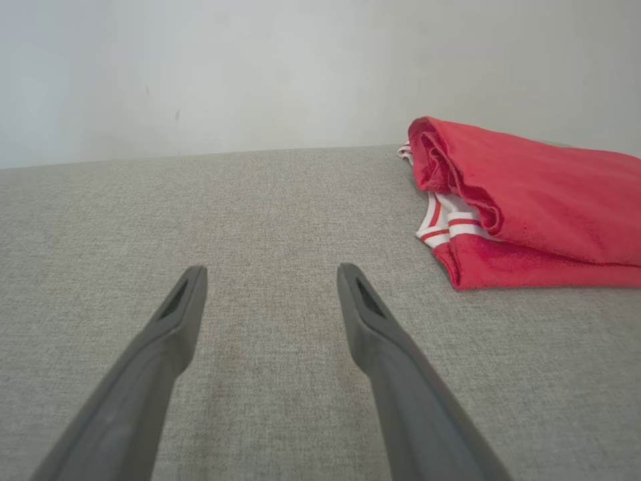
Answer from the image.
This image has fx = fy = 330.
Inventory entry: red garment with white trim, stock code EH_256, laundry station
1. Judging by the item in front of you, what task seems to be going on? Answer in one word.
Folding
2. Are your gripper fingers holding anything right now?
No, they're empty.
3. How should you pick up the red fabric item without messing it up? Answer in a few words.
Pinch all layers gently, lift slowly.
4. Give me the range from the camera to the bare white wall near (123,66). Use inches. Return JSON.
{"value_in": 16.3}
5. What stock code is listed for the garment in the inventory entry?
The listed stock code is EH_256.
